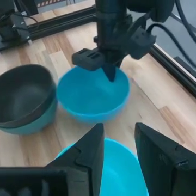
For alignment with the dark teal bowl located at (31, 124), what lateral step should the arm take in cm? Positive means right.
-14.2
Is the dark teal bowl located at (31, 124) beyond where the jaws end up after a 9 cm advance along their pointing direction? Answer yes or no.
yes
